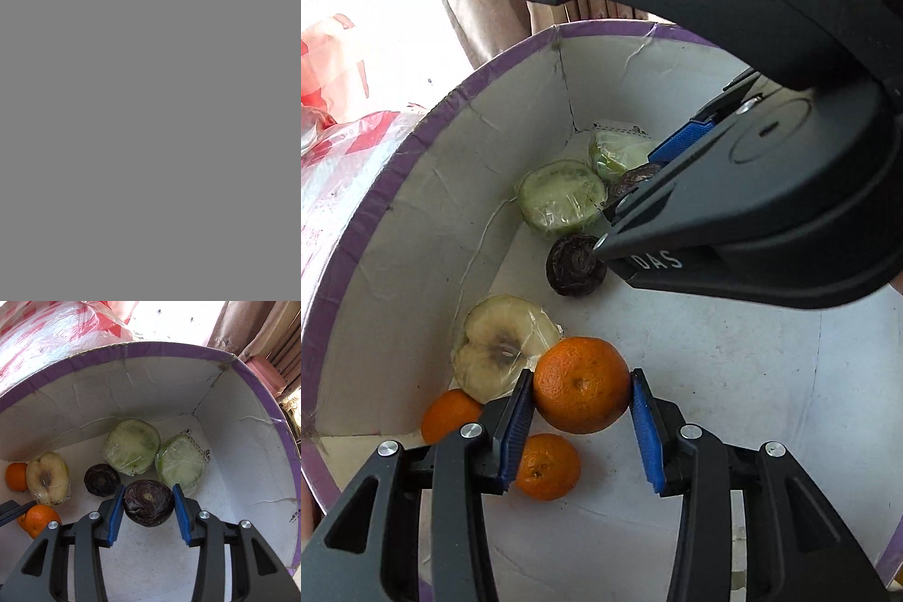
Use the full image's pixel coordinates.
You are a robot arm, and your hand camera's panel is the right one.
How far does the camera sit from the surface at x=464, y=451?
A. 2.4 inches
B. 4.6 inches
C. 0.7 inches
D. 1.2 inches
A. 2.4 inches

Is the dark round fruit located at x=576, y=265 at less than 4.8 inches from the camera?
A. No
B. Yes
A. No

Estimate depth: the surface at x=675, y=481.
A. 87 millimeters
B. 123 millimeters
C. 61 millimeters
C. 61 millimeters

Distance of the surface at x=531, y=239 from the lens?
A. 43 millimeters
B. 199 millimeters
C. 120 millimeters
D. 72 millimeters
B. 199 millimeters

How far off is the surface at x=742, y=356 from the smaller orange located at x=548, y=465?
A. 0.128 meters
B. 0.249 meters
A. 0.128 meters

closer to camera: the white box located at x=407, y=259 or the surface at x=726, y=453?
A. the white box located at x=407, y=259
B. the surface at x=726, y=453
B. the surface at x=726, y=453

